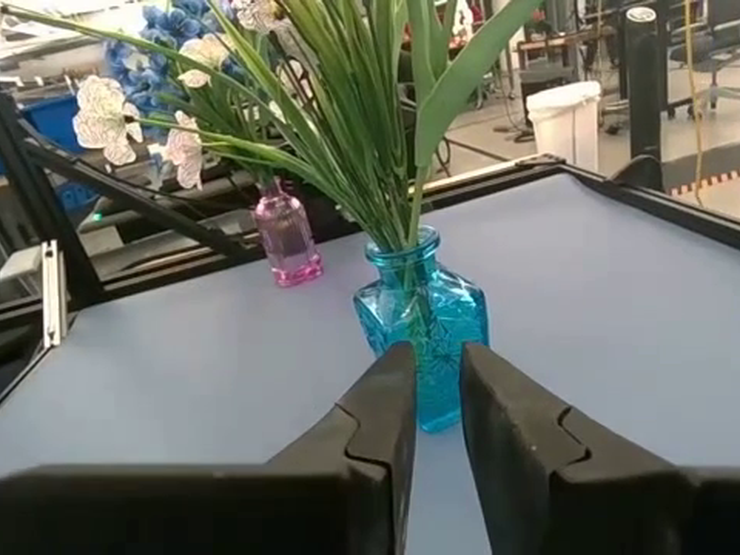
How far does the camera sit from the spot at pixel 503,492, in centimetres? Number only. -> 7.5
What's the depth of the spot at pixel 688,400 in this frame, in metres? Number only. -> 0.280
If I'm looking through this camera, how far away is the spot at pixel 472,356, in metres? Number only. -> 0.095
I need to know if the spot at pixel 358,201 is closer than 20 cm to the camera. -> no
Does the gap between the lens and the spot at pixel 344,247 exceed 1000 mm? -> no
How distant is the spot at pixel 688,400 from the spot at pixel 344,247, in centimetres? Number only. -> 47.6
